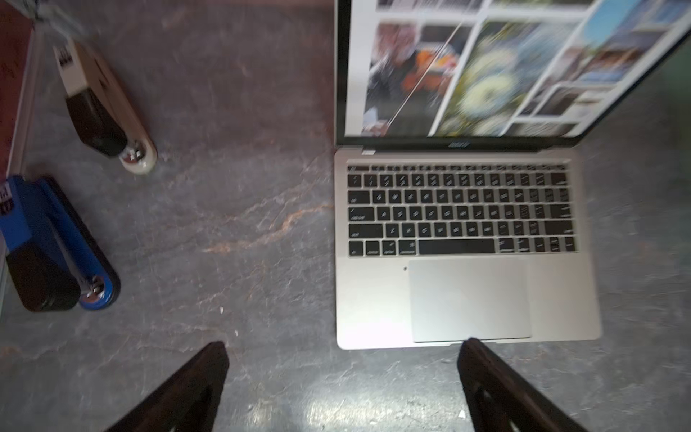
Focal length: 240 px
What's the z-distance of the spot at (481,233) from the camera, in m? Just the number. 0.290
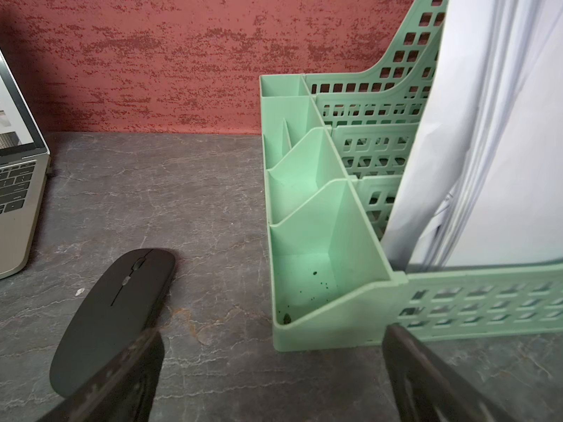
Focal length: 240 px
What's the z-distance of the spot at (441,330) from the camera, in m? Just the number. 0.180
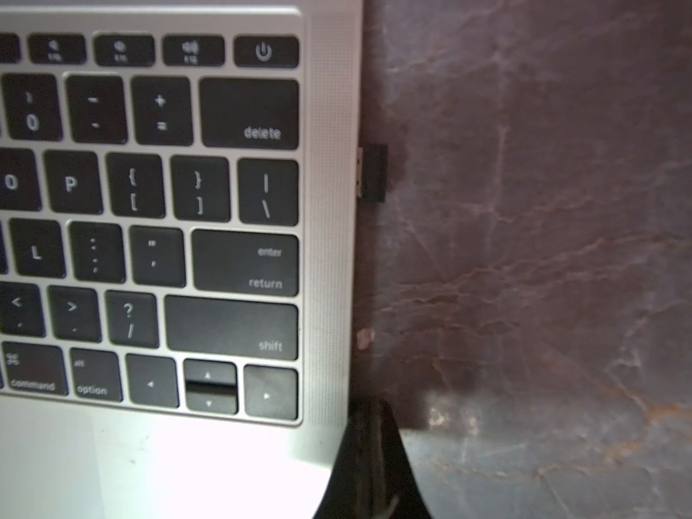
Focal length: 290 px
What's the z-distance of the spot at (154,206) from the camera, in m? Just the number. 0.085
